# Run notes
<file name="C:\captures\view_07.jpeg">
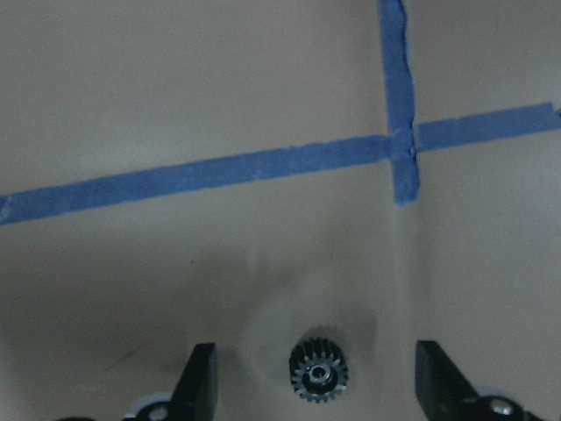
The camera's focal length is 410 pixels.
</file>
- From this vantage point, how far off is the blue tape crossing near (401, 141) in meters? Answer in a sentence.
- I'd estimate 0.145 m.
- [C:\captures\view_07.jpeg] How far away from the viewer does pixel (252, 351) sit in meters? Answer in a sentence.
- The depth is 0.165 m.
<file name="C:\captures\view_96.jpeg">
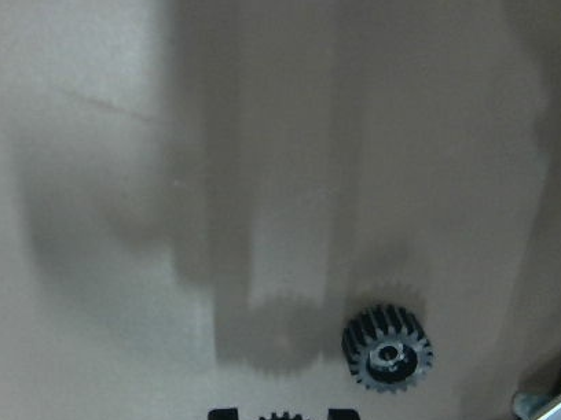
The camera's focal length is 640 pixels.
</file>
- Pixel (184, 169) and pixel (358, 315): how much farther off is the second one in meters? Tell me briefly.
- by 0.026 m
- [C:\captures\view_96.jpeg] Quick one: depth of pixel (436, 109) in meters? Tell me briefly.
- Close to 0.153 m.
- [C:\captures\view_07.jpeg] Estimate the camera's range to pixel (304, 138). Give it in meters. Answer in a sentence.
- Pixel (304, 138) sits about 0.141 m away.
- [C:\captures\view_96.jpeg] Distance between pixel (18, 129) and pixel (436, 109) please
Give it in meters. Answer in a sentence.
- I get 0.097 m.
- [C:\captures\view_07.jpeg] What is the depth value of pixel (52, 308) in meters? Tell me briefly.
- About 0.154 m from the camera.
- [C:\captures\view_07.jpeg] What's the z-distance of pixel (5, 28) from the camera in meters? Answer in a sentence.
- I'd estimate 0.122 m.
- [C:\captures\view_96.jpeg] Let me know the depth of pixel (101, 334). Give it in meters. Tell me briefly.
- 0.170 m.
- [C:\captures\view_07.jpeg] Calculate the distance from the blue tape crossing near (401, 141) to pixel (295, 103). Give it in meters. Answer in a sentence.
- That's roughly 0.040 m.
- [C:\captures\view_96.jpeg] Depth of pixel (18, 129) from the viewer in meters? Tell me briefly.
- About 0.144 m from the camera.
